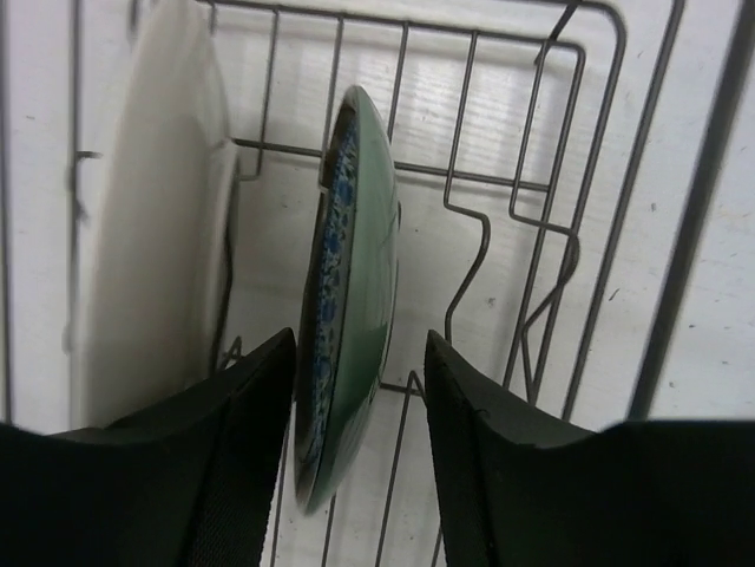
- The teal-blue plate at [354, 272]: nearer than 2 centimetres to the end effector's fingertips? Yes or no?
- no
